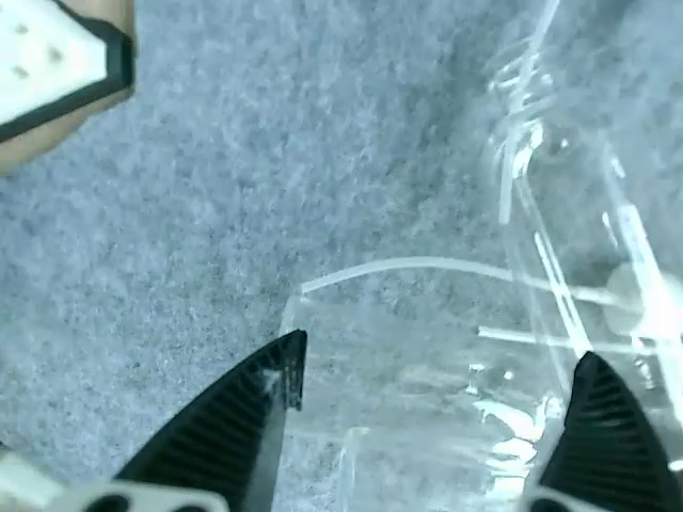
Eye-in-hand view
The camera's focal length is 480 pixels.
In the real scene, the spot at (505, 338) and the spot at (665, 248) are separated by 6.1 centimeters, point to point.
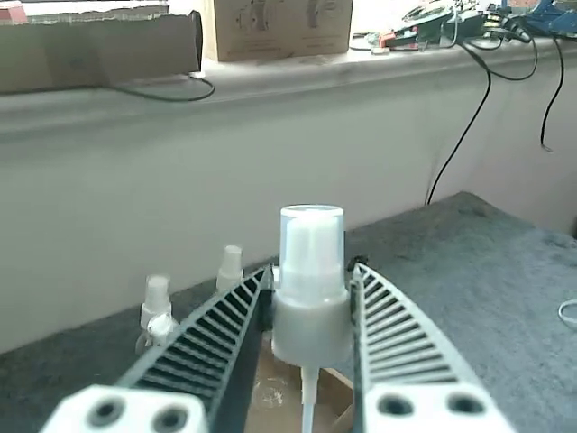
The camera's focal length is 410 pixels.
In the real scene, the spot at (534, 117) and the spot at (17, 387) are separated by 90.8 centimeters, point to point.
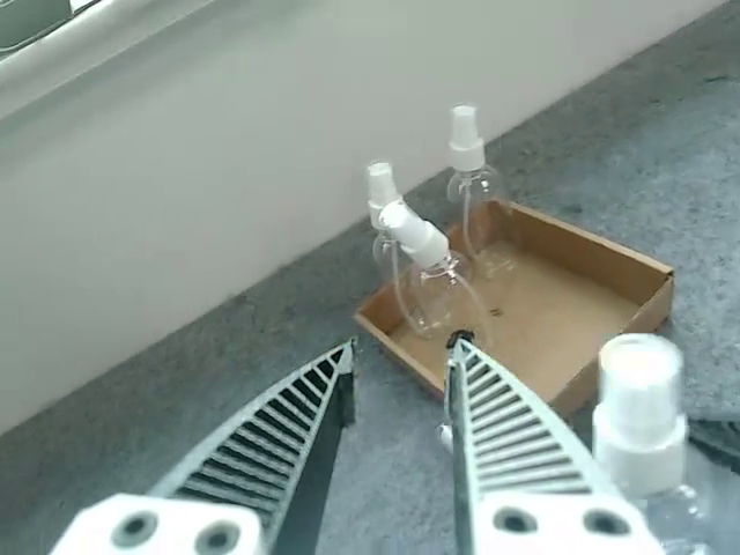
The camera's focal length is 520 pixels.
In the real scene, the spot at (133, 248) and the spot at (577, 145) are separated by 41.3 centimeters, point to point.
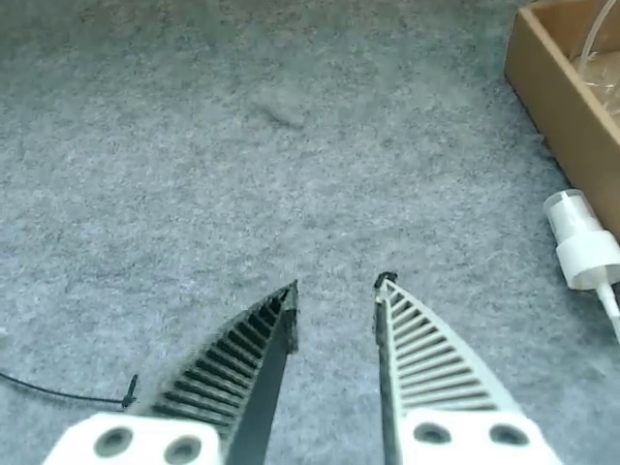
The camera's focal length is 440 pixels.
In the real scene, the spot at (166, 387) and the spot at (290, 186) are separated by 15.3 centimeters, point to point.
